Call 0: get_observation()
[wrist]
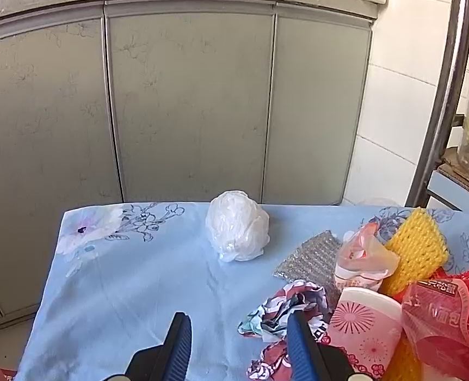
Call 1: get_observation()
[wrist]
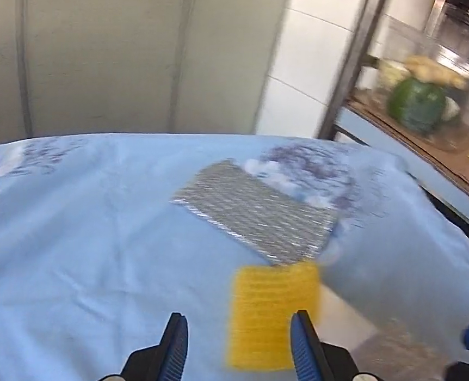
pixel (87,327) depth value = 18.6 centimetres
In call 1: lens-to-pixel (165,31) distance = 73.8 centimetres
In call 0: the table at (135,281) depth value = 27.2 centimetres
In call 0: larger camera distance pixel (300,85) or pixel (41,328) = pixel (300,85)
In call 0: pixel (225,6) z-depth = 66.2 centimetres
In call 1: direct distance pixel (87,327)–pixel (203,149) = 22.1 centimetres
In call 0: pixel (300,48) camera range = 81.1 centimetres
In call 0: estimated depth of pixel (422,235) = 22.4 centimetres
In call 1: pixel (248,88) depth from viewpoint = 107.9 centimetres
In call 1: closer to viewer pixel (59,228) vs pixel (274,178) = pixel (59,228)
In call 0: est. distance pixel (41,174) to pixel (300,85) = 67.2 centimetres
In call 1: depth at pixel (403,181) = 39.5 centimetres
